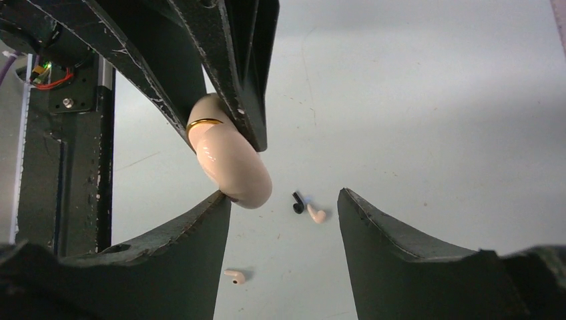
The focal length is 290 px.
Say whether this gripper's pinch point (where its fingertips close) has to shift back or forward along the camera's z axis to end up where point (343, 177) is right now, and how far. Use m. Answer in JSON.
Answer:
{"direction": "forward", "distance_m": 0.267}

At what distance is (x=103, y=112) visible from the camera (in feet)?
1.46

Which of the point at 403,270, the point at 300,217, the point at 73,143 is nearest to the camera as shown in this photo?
the point at 403,270

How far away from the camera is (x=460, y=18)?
0.45 metres

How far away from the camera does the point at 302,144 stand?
427 mm

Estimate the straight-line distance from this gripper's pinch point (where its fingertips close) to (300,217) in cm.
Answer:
26.7

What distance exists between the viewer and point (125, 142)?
1.431 ft

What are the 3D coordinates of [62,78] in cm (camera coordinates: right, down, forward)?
(-34.8, -12.9, 44.3)

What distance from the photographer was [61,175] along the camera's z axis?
0.43 metres

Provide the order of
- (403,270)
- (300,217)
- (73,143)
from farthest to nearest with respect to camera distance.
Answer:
1. (73,143)
2. (300,217)
3. (403,270)

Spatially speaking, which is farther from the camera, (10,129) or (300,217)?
(10,129)

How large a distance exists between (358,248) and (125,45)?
119 mm

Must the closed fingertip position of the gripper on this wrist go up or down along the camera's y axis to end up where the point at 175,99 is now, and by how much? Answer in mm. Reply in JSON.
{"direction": "up", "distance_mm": 46}

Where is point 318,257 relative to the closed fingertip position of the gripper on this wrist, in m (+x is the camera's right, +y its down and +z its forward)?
(0.047, 0.117, 0.248)

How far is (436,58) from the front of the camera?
0.44m

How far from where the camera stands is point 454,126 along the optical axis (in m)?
0.42

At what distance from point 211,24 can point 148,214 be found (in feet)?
1.26

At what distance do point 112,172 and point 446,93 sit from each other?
20.50 inches

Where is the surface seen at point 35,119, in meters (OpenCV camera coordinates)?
(-0.389, -0.065, 0.442)

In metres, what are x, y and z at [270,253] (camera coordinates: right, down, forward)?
(-0.021, 0.128, 0.401)

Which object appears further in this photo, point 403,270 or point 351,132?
point 351,132

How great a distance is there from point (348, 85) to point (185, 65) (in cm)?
33.6

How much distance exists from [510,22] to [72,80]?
0.70 meters

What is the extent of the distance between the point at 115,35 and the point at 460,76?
47.5 cm

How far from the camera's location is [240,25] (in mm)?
122

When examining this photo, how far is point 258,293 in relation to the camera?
0.39m

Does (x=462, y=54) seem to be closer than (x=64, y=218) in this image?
No
